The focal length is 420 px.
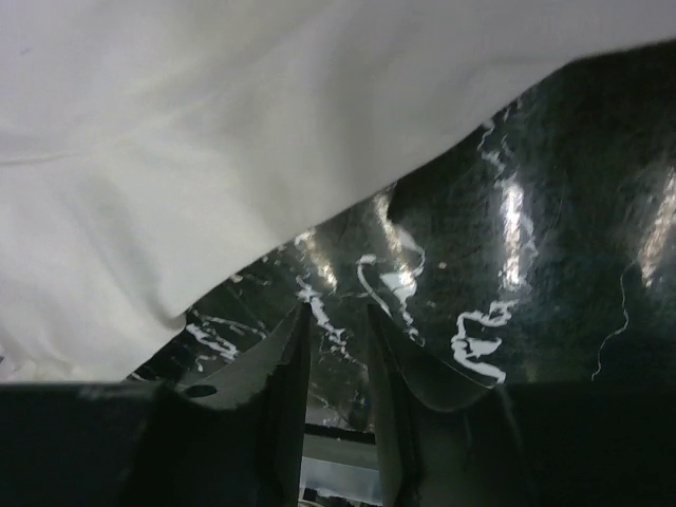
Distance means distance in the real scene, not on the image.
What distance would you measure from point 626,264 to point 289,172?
11.3cm

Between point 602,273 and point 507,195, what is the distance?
0.05 meters

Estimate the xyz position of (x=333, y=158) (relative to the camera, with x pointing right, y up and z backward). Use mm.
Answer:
(-2, 27, -112)

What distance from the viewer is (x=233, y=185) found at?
12.8 cm

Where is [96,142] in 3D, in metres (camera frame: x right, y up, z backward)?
(-0.076, 0.036, -0.127)

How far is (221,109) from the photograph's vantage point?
10.7 centimetres

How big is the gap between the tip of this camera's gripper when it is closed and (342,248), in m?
0.03

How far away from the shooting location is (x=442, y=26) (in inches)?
3.23

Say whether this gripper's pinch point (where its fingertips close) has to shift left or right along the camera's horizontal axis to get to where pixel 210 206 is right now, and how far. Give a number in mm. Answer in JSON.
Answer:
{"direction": "left", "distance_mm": 42}

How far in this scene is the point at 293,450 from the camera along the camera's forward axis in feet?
0.32

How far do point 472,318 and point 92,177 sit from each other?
0.16 meters

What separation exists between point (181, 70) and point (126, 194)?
0.06 meters

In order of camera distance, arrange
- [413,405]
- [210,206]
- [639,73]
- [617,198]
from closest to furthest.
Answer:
1. [413,405]
2. [639,73]
3. [617,198]
4. [210,206]

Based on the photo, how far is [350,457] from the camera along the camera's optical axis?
19.44 inches

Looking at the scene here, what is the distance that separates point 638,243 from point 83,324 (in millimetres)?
287

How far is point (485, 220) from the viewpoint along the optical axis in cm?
13.3

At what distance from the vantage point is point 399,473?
6.9cm

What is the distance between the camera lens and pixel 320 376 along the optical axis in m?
0.29

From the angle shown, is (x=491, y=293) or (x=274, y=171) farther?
(x=491, y=293)

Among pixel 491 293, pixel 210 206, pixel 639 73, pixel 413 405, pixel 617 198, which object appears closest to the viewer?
pixel 413 405

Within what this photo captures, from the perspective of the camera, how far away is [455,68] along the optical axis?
8.8 centimetres

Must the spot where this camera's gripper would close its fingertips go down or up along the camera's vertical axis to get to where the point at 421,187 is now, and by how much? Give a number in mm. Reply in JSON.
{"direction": "up", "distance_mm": 41}

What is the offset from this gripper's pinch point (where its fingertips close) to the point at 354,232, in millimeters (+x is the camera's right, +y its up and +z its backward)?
(6, 29, -3)

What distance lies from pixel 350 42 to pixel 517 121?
0.05m

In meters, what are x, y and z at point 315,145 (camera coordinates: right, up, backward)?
(-0.007, 0.030, -0.110)

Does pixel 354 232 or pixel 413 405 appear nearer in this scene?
pixel 413 405
